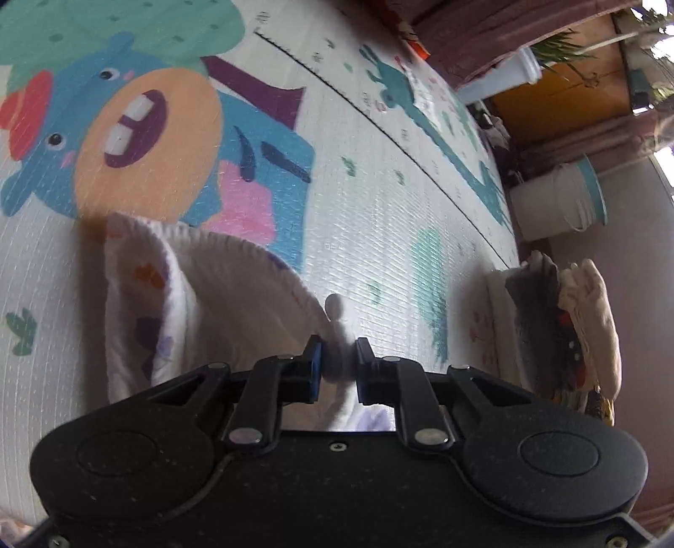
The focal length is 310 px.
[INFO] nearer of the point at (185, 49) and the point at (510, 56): the point at (185, 49)
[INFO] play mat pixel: (379, 236)
